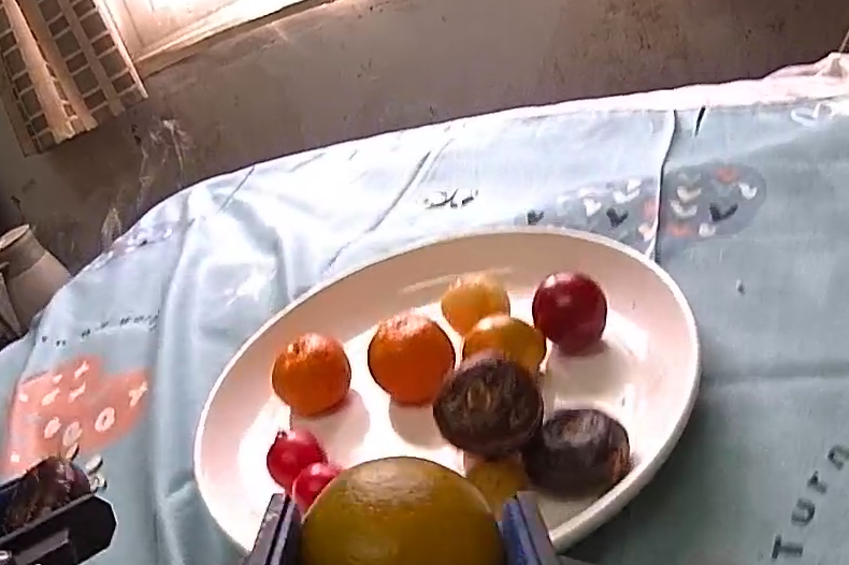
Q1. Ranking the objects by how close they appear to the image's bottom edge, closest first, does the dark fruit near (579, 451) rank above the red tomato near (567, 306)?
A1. yes

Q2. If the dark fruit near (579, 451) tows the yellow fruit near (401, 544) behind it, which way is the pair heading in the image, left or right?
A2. right

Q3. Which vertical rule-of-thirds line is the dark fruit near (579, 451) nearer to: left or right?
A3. right

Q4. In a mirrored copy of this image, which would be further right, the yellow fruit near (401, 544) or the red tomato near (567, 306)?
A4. the yellow fruit

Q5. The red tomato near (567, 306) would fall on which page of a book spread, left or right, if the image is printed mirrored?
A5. left

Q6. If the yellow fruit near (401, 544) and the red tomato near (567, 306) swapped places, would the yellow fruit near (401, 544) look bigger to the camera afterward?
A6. no

